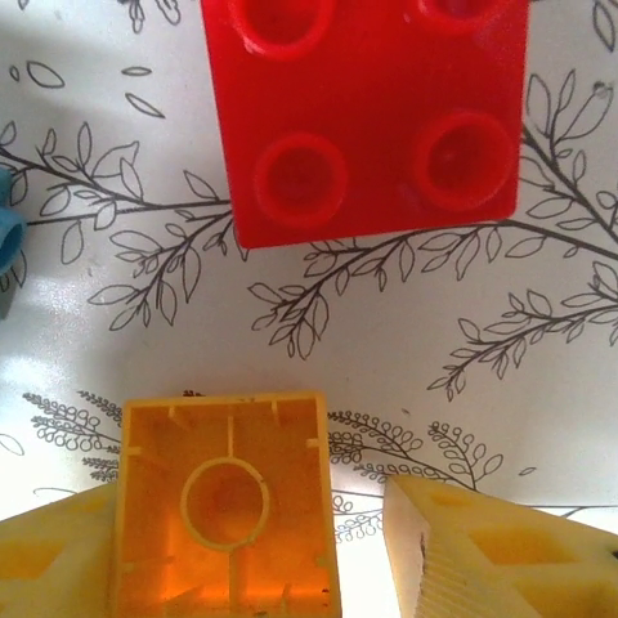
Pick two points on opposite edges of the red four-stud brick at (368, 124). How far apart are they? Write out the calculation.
Physical size ≈ 3.0 cm
Edge pixels: (220, 124), (520, 124)
Size in the image = 520 - 220 = 300 px
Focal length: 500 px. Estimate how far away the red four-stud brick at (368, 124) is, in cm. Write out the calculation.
Distance = focal length · physical size / size in the image = 500 · 3.0 / 300 = 5.0 cm
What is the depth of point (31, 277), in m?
0.080
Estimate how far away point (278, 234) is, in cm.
5.7
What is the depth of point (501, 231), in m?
0.075
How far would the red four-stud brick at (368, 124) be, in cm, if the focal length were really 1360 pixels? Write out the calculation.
Distance = focal length · physical size / size in the image = 1360 · 3.0 / 300 = 13.6 cm
